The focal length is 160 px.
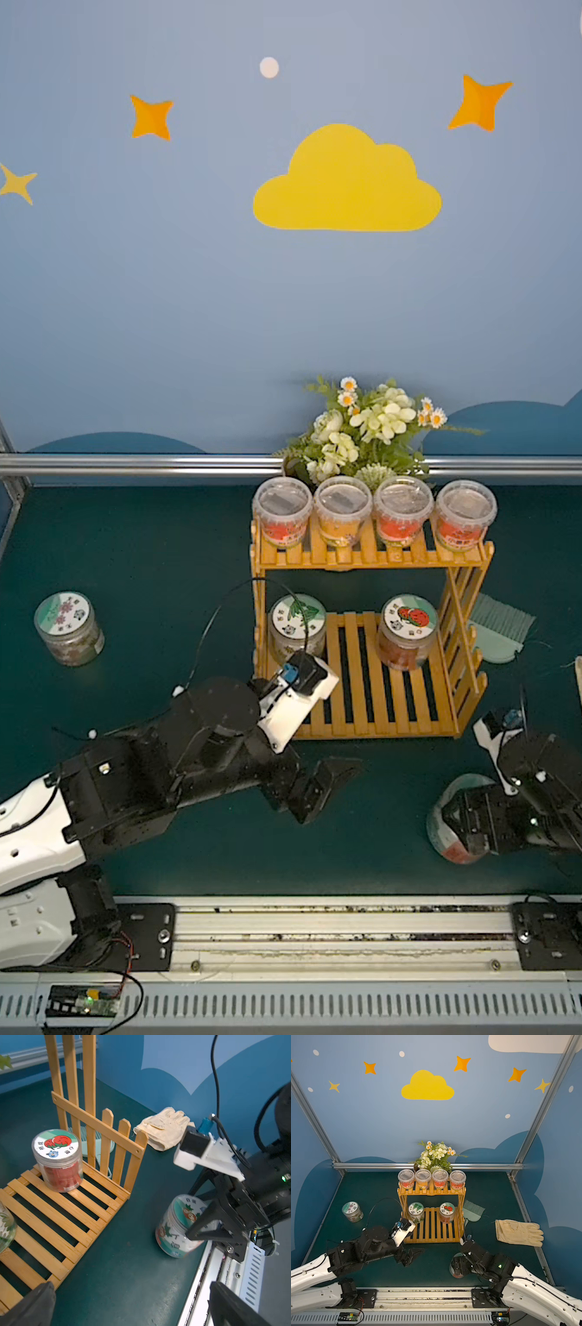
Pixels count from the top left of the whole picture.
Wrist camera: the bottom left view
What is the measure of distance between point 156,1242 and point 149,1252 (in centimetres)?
2.7

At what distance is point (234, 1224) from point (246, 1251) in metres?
0.212

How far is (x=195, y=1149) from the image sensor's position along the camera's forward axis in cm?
22.8

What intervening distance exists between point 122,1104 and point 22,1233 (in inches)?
19.41

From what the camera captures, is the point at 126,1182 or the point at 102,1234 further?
the point at 126,1182

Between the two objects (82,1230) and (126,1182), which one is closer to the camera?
(82,1230)

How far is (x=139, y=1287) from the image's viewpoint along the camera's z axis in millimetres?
279

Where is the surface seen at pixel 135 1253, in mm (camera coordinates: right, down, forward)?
(-21, 134, 311)

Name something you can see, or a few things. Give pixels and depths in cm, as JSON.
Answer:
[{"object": "shelf", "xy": [57, 1215], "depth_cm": 29.4}]

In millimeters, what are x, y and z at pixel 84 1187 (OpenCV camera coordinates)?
(-136, 15, 348)

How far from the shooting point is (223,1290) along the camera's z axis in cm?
7.9

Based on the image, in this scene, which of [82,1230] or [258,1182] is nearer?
[258,1182]

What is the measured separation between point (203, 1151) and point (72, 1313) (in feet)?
0.973

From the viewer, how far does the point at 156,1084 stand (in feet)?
2.042

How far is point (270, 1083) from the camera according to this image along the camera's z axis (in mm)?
507

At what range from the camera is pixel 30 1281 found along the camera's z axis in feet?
0.738

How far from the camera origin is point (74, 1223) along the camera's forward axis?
29.5cm

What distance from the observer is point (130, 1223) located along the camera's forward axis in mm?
344
